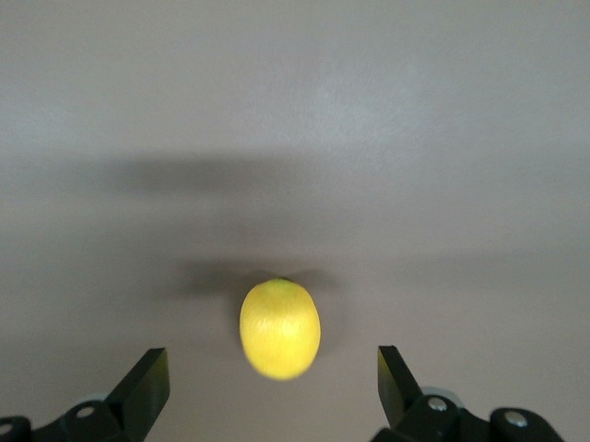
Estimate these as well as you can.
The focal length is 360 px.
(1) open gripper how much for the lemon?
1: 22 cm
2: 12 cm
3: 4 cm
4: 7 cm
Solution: 4
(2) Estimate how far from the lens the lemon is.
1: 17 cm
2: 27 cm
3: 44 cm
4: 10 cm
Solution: 2
